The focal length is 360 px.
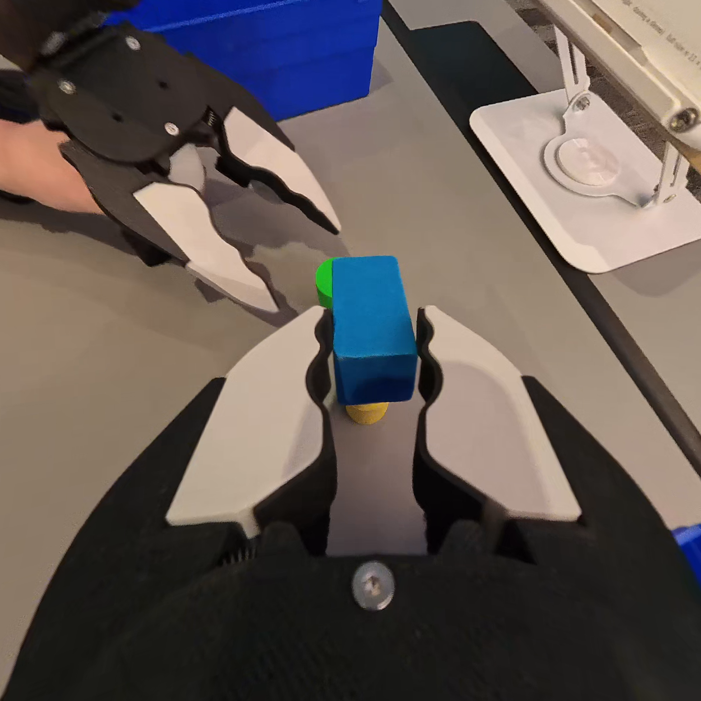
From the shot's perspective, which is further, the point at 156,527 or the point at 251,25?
the point at 251,25

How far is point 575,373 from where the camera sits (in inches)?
10.54

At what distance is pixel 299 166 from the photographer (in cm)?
22.8

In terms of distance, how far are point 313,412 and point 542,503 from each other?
0.049m

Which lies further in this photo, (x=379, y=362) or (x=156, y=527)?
(x=379, y=362)

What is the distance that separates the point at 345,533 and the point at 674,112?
30.3 cm

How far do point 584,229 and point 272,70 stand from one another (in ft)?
1.042

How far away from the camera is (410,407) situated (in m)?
0.261

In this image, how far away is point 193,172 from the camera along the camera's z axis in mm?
225

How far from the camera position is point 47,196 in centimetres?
23.3

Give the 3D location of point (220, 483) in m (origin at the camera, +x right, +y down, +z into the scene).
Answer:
(-0.024, 0.024, 0.072)

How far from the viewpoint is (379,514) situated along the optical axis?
9.35 inches

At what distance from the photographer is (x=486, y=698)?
4.2 cm

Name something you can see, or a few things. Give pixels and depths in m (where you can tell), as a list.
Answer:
- green pillar (323, 279)
- blue block (371, 322): 0.134 m
- blue bin (269, 6): 0.274 m
- yellow pillar (364, 413)

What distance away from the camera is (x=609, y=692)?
0.041 meters

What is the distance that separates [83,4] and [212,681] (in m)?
0.188

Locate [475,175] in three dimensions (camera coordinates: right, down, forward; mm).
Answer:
(125, -174, 342)

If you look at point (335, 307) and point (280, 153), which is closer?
point (335, 307)
